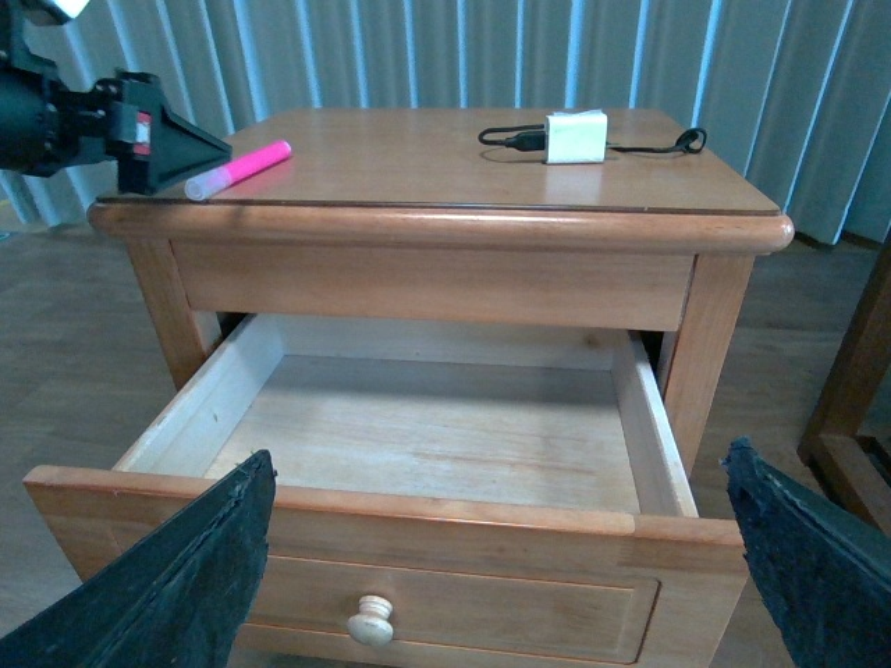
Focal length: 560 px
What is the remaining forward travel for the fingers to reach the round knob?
Close to 105 mm.
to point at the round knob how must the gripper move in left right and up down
Jog 49 mm left and 206 mm down.
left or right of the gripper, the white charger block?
The answer is right.
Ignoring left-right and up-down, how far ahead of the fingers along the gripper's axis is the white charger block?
Still 399 mm.
